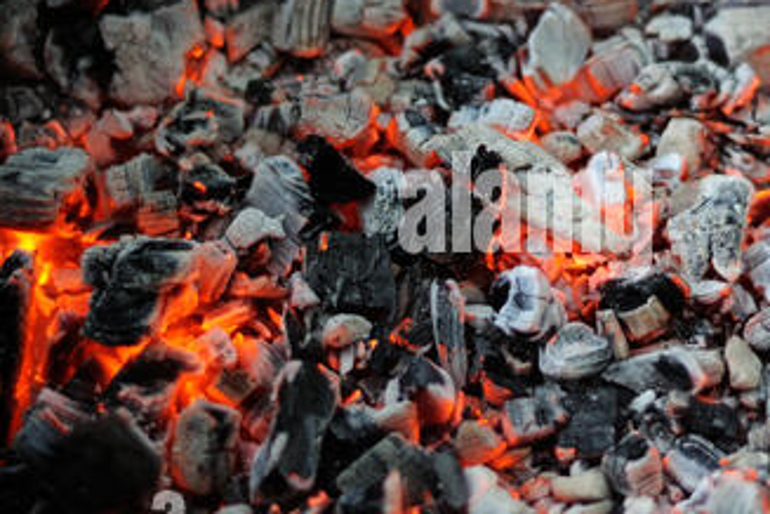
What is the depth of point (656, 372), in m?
0.703
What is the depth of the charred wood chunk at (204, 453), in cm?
67.0
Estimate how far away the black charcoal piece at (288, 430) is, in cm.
66.8
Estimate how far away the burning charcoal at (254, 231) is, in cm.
74.1
